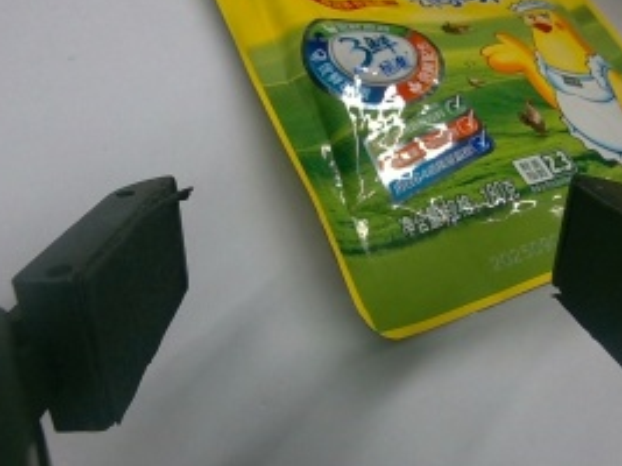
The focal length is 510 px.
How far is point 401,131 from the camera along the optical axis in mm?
134

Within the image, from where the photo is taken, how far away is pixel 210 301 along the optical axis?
0.125 m

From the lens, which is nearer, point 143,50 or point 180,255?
point 180,255

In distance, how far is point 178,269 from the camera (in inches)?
3.86

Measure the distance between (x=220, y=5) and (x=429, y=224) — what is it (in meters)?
0.098

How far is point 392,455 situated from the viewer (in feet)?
0.378

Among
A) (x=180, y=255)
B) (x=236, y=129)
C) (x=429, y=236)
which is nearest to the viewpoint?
(x=180, y=255)

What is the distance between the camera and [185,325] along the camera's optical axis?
0.121 meters

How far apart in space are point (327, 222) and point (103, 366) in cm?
6.3

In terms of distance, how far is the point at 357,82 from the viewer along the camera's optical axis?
0.140 metres

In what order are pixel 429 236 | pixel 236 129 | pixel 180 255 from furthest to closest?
pixel 236 129 > pixel 429 236 > pixel 180 255

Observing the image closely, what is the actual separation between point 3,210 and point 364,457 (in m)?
0.104

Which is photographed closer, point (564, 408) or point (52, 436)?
point (52, 436)

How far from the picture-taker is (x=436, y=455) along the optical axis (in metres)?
0.117

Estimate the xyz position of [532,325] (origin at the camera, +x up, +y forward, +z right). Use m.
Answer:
(-0.026, 0.138, 0.062)

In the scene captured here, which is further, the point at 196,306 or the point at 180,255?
the point at 196,306

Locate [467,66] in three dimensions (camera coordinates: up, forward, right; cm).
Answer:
(5.0, 15.0, 4.7)

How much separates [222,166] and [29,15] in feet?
0.258

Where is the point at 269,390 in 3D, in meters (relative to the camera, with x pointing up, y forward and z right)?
(-0.036, 0.117, -0.009)

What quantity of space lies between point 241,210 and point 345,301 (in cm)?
3.7

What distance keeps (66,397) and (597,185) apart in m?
0.096

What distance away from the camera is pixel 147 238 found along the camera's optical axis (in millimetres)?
86

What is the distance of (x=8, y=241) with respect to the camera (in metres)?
0.122
